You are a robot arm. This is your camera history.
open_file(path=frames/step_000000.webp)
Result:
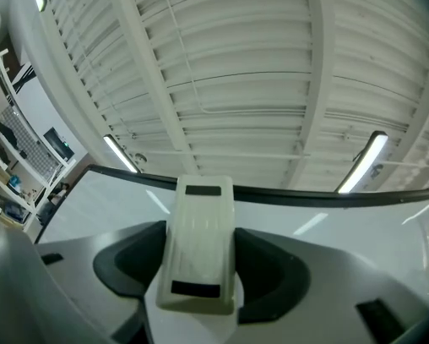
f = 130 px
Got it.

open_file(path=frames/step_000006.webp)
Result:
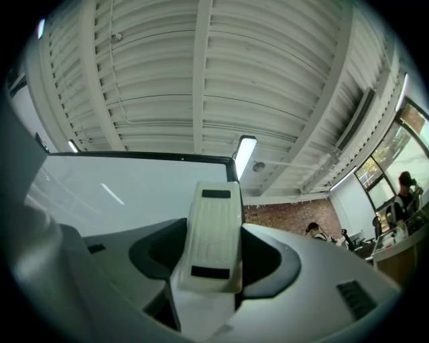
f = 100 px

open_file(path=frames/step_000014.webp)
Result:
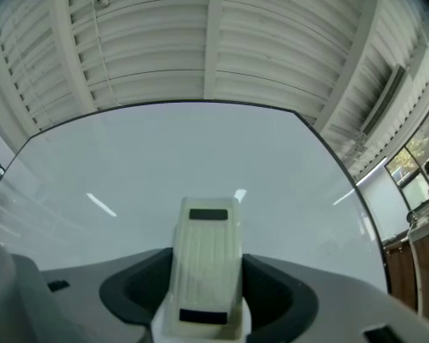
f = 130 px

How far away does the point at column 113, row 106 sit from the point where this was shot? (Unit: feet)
4.4
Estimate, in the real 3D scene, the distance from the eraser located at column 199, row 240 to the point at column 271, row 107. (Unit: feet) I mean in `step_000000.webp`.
4.6
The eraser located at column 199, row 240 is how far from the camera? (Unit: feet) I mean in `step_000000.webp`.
0.3
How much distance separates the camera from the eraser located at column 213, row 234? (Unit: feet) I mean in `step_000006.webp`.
0.3
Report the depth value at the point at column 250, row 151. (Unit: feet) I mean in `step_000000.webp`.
5.5
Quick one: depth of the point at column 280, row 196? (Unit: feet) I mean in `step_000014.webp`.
0.5
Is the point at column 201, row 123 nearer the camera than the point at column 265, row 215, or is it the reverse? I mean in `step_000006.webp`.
point at column 201, row 123
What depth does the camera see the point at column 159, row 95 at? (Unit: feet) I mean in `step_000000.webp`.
3.7
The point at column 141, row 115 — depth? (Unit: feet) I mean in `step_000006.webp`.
3.9
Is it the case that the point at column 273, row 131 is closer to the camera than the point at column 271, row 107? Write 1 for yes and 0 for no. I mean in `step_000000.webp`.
0
